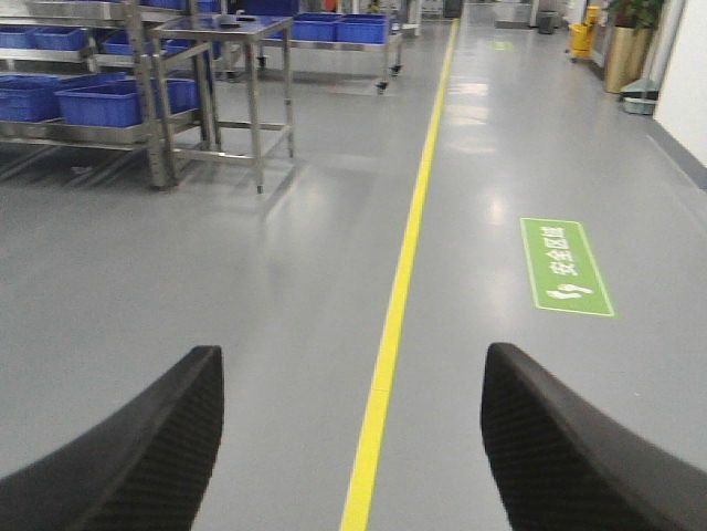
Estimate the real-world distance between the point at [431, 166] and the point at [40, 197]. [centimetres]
212.4 cm
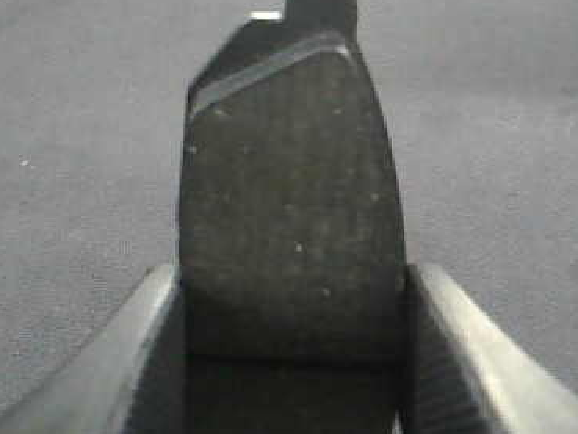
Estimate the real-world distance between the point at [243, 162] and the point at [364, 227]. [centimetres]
2.1 cm
